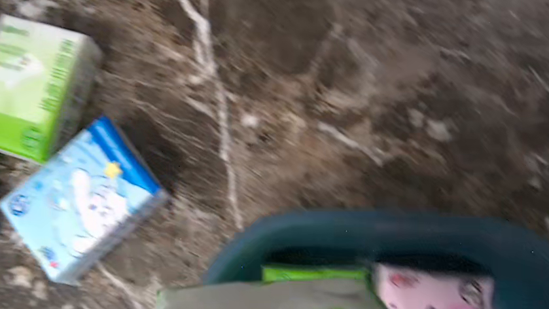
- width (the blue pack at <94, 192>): 7.2 centimeters
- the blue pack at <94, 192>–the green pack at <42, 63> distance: 7.6 centimeters
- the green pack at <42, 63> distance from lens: 24.6 centimeters
